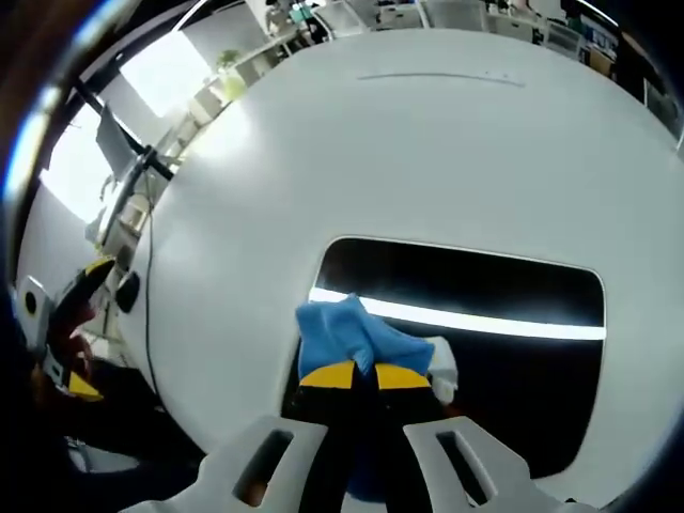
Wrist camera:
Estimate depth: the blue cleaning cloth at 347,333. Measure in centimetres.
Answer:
About 11.5 cm
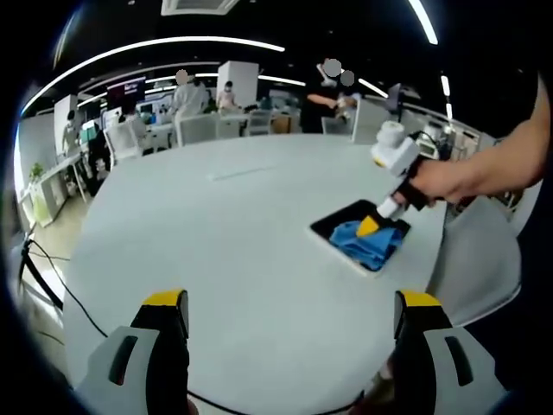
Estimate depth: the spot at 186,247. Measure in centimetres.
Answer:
About 28.6 cm
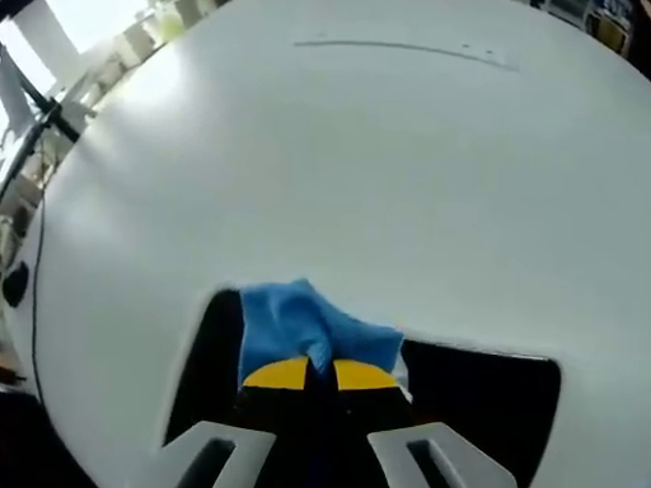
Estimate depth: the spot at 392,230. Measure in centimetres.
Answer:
About 16.5 cm
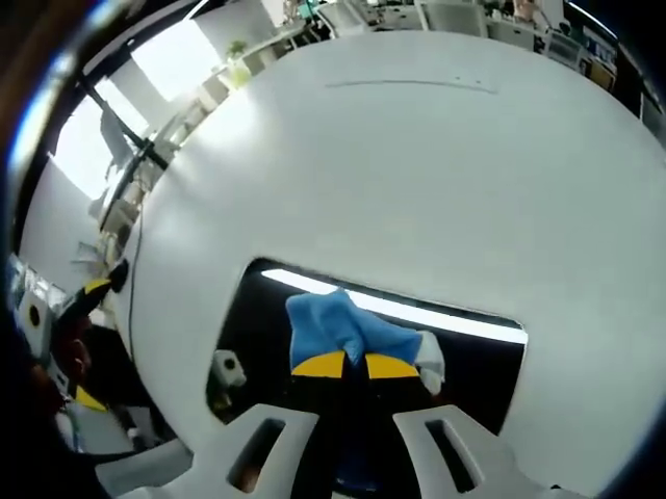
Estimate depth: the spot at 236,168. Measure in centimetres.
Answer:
About 27.4 cm
